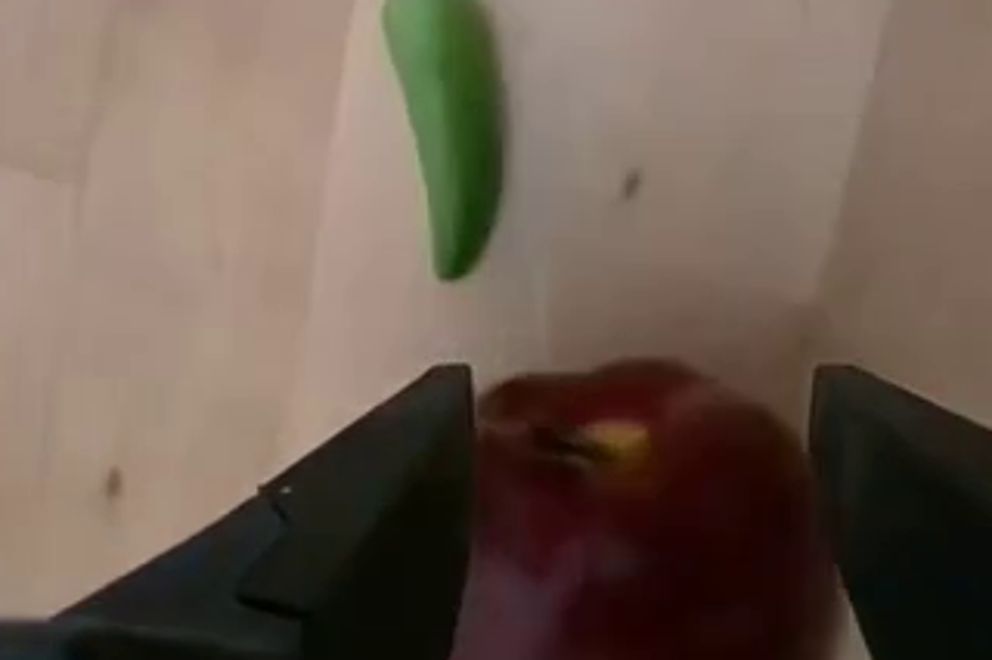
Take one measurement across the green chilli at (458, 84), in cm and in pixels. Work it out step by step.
Actual size ≈ 1.8 cm
Edges: (403, 97), (499, 75)
Size in pixels = sqrt((499 - 403)^2 + (97 - 75)^2) = 98 px
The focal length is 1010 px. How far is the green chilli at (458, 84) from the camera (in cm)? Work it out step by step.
Depth = focal length * actual size / size in pixels = 1010 * 1.8 / 98 = 18.6 cm
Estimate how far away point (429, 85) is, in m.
0.18
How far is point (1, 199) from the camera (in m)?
0.20
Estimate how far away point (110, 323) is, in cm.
19.7
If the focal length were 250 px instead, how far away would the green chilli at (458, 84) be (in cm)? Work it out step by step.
Depth = focal length * actual size / size in pixels = 250 * 1.8 / 98 = 4.6 cm
